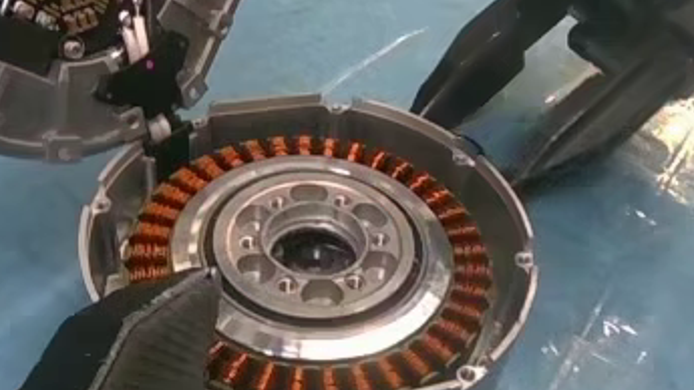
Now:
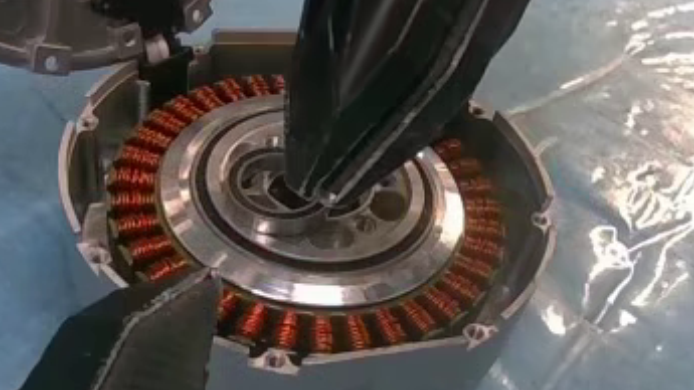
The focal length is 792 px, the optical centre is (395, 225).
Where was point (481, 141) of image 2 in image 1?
[465, 188]
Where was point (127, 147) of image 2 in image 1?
[140, 223]
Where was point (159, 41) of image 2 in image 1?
[161, 120]
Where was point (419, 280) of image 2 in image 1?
[413, 328]
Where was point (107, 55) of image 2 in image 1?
[114, 139]
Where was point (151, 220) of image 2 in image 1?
hidden
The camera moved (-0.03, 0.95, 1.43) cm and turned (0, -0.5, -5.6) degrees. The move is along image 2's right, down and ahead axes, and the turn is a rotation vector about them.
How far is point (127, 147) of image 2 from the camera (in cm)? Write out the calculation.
In image 1: (140, 223)
Lens distortion: small
Corrected for the turn = (140, 223) rotated by (0, 0.5, 5.6) degrees = (149, 199)
Parallax in y = 199 - 147 = 52 px
Pixels from centre = 199 - 225 = -26 px
Depth = (focal length * move down - pixels from centre * move ahead) / parallax = (792 * 0.95 - (-26) * 1.43) / 52 = (752.4 - (-37.18)) / 52 = 789.58 / 52 = 15.2 cm
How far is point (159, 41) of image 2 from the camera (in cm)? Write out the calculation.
In image 1: (161, 120)
Lens distortion: small
Corrected for the turn = (161, 120) rotated by (0, 0.5, 5.6) degrees = (180, 98)
Parallax in y = 98 - 41 = 57 px
Pixels from centre = 98 - 225 = -127 px
Depth = (focal length * move down - pixels from centre * move ahead) / parallax = (792 * 0.95 - (-127) * 1.43) / 57 = (752.4 - (-181.61)) / 57 = 934.01 / 57 = 16.4 cm
